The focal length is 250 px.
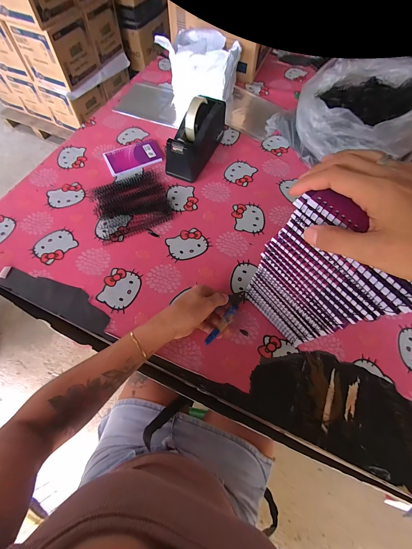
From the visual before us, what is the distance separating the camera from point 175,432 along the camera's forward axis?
509mm

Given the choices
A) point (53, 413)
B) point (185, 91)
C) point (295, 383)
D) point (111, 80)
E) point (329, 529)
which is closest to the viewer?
point (53, 413)

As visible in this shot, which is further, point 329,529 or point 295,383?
point 329,529

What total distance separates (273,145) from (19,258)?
0.672 meters

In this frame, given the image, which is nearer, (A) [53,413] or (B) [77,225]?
(A) [53,413]

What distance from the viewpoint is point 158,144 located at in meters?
0.659

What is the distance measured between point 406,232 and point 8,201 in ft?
2.385

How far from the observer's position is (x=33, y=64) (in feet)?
5.369

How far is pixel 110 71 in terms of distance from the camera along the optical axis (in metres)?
1.876

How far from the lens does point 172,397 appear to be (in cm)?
55.3

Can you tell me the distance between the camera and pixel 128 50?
6.685 ft

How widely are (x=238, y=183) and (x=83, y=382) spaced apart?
1.721ft

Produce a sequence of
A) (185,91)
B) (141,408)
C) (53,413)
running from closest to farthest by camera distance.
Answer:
(53,413), (141,408), (185,91)

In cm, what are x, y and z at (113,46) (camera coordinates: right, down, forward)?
(-70.3, -172.4, 185.9)

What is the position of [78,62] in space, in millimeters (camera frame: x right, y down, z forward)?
(-849, -1420, 1642)

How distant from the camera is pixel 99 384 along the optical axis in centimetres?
33.2

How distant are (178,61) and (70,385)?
0.835m

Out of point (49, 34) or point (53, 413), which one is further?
point (49, 34)

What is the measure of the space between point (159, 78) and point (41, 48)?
1261 mm

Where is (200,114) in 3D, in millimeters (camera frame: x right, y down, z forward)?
(-13, -378, 580)

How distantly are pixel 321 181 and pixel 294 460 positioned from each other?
1.333m

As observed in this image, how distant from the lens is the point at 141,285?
0.478m

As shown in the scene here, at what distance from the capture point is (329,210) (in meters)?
0.209
